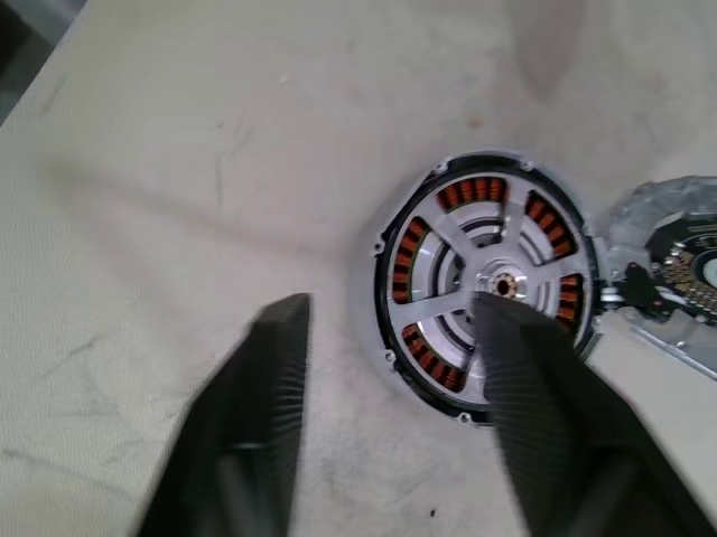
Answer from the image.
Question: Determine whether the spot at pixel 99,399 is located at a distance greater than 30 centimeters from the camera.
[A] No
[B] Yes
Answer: [A] No

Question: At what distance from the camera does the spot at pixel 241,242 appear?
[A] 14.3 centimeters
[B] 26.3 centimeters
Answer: [A] 14.3 centimeters

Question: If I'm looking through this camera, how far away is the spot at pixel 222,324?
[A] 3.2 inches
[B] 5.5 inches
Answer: [B] 5.5 inches

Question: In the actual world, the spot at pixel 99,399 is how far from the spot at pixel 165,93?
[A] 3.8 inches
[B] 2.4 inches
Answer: [A] 3.8 inches

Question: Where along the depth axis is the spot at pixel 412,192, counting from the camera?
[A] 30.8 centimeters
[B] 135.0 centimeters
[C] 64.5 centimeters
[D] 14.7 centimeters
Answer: [D] 14.7 centimeters

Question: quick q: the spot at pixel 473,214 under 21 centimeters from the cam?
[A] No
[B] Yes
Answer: [B] Yes

